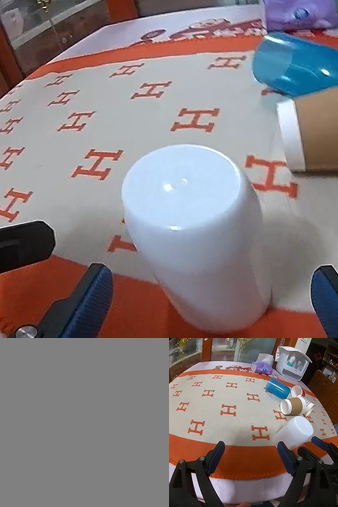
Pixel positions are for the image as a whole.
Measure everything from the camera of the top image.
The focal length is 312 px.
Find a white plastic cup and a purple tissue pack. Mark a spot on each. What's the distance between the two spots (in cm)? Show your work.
White plastic cup: pixel (199, 234), depth ≈ 11.1 cm
Purple tissue pack: pixel (300, 9), depth ≈ 47.7 cm
Gap across the image ≈ 38.4 cm
Depth gap = 47.7 - 11.1 = 36.6 cm
Total distance = √(gap across the image² + depth gap²) = √(38.4² + 36.6²) = 53.0 cm
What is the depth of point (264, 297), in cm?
16.4
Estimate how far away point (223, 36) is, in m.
0.530
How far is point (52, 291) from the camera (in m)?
0.207
